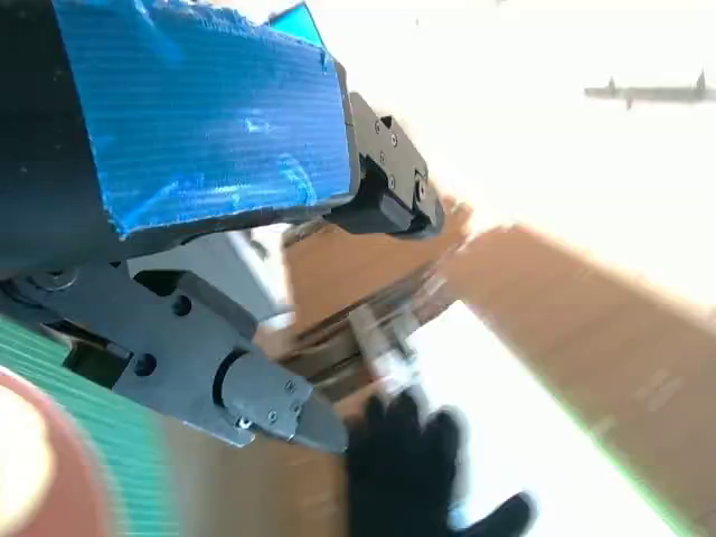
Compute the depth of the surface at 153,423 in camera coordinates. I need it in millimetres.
534
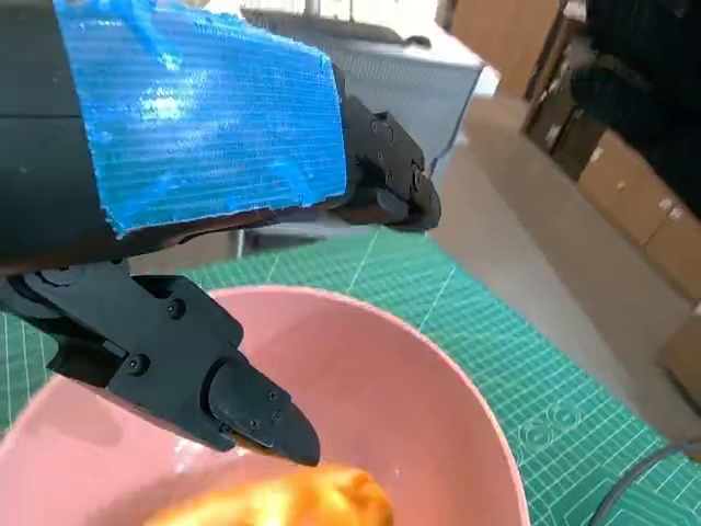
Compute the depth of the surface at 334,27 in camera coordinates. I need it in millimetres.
867
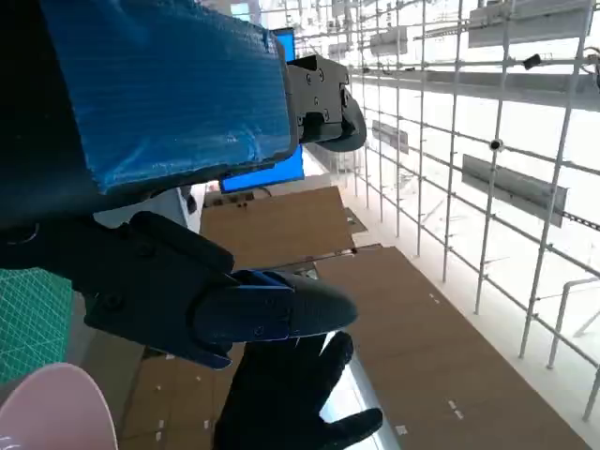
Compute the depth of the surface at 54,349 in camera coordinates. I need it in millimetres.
457
